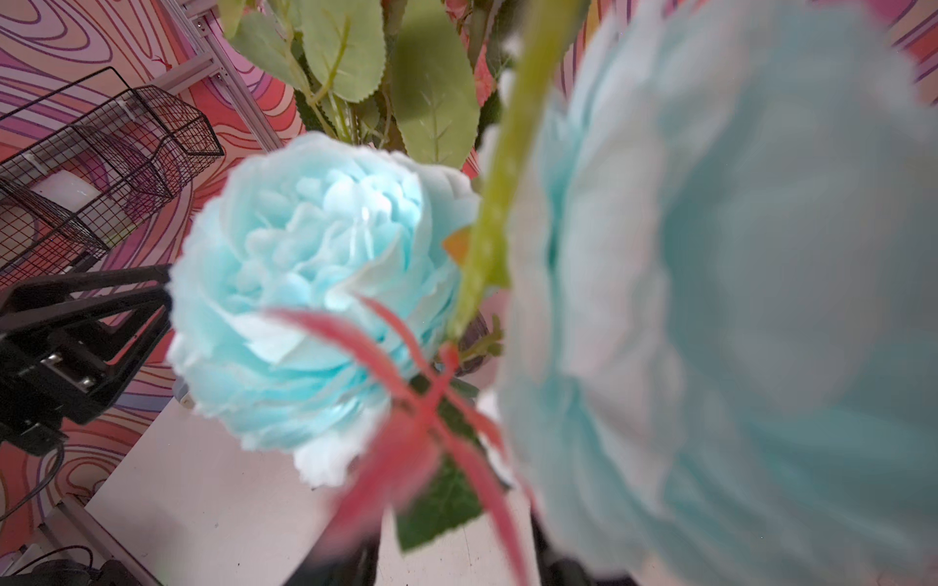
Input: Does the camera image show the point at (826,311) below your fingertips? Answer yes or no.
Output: no
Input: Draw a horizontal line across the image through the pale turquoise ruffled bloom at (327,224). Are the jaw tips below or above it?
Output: below
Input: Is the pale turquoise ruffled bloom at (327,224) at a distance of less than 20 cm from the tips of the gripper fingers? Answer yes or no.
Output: yes
